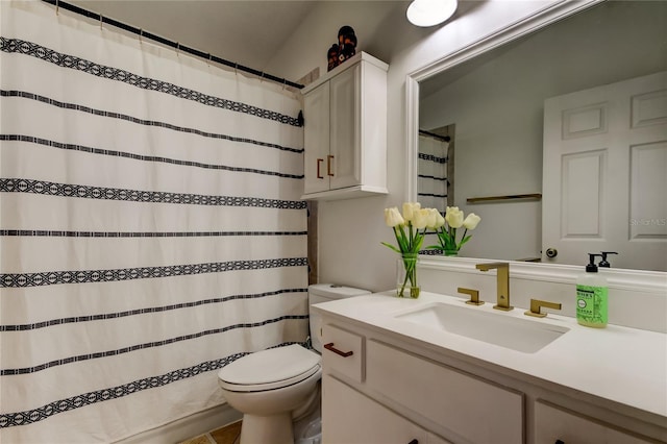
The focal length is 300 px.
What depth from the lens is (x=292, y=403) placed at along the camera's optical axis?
1.41 meters

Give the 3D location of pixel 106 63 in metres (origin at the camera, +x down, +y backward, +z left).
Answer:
(-0.75, -1.40, 1.07)

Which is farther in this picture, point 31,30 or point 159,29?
point 159,29

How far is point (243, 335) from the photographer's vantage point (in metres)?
1.79

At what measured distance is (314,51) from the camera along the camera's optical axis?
6.97ft

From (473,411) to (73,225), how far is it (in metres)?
1.65

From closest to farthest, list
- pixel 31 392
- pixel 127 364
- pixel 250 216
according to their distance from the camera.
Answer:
pixel 31 392 < pixel 127 364 < pixel 250 216

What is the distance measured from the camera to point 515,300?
3.59 feet

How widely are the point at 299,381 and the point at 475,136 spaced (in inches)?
54.1

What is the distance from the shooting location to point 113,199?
1.41 meters

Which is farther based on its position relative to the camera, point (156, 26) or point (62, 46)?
point (156, 26)

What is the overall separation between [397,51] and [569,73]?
0.81 meters

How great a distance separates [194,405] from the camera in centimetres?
161

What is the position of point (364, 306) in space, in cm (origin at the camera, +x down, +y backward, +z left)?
(31, -110, -11)

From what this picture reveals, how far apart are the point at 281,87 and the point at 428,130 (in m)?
1.10

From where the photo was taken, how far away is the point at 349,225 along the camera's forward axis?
1.81 m

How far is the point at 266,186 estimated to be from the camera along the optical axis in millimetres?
1898

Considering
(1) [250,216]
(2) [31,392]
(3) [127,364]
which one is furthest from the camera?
(1) [250,216]

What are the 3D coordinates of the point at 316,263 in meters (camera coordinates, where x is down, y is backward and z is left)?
(0.29, -2.08, 0.12)

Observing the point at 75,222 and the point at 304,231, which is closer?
the point at 75,222

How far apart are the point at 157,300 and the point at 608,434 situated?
5.58 ft

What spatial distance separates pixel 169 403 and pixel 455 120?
2000mm

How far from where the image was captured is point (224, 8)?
205cm
